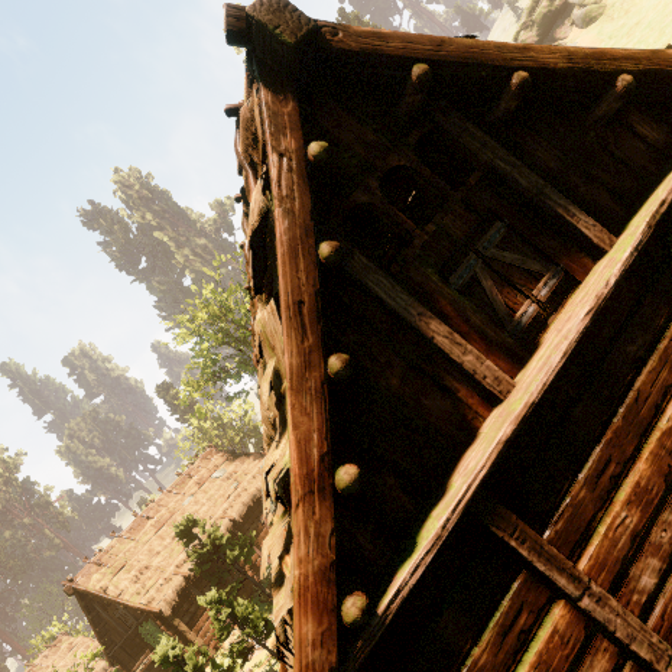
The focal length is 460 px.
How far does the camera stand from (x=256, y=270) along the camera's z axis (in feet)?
15.9

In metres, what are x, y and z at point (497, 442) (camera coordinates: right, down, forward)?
(1.35, 0.89, 3.84)

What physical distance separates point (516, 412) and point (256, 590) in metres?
23.5

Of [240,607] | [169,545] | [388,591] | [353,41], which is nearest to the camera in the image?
[388,591]

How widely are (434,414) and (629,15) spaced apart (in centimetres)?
4720

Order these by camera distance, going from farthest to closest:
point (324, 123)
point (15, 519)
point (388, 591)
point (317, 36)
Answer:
point (15, 519)
point (324, 123)
point (317, 36)
point (388, 591)

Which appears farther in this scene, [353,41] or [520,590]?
[353,41]

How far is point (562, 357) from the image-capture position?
13.6 feet

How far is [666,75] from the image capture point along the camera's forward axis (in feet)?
17.1

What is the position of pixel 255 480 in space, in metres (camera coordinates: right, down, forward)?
(-5.26, 9.43, 29.73)

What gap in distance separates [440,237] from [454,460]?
2251 millimetres

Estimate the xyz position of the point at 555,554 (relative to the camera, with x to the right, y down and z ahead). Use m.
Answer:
(1.79, 1.78, 3.72)

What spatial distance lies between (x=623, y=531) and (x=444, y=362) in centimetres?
207

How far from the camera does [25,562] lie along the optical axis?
67607 millimetres

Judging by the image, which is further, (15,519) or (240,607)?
(15,519)

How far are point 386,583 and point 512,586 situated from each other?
1.05m

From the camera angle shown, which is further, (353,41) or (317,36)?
(353,41)

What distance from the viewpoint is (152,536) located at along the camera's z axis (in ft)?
85.5

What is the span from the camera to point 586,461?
410cm

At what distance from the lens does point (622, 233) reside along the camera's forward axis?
16.6ft

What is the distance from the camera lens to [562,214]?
16.4ft

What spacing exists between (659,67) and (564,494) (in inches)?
186

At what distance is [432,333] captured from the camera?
4.41 metres
